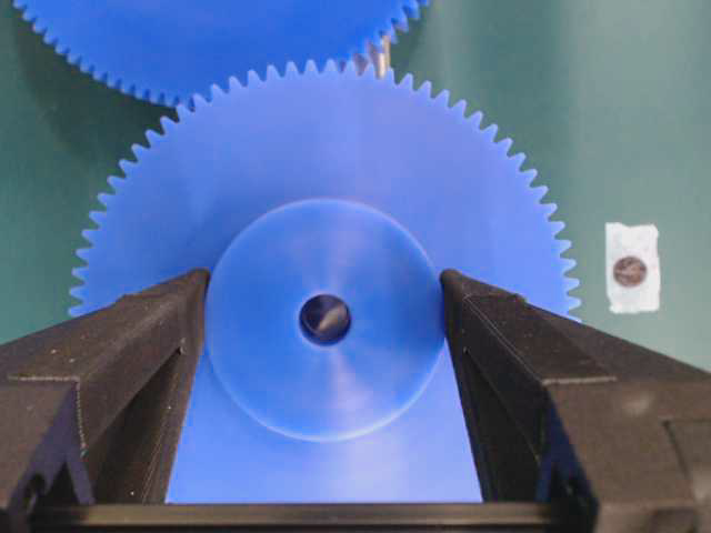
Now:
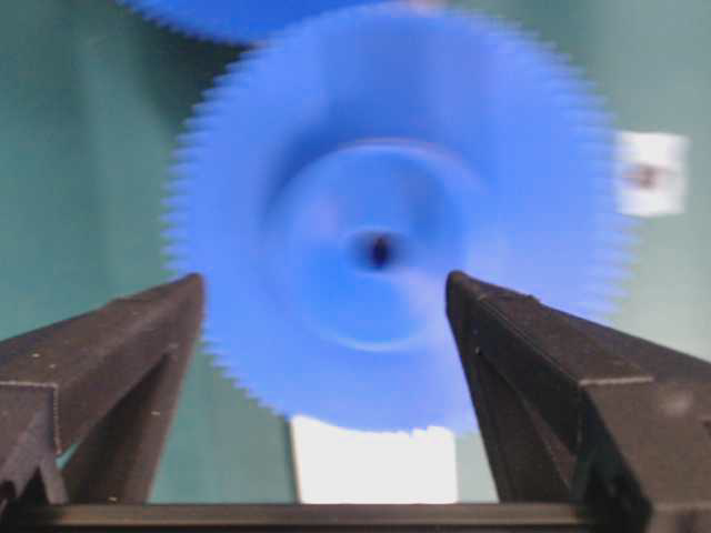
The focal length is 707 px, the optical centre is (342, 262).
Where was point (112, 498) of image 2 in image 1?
on the gripper
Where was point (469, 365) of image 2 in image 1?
on the gripper
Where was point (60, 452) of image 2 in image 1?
on the gripper
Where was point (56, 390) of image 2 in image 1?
on the gripper
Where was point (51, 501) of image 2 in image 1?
on the gripper
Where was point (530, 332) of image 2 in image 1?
on the gripper
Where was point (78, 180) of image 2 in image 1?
out of view
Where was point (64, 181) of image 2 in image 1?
out of view
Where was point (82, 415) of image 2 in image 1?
on the gripper
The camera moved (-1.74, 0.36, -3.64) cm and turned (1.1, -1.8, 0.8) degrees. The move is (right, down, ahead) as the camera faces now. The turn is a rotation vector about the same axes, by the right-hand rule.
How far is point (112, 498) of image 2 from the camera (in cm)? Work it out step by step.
In image 1: it moves with the camera, so can't triangulate
Depth by eye: about 12.0 cm
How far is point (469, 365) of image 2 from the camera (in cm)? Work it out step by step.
In image 1: it moves with the camera, so can't triangulate
Depth by eye: about 14.6 cm
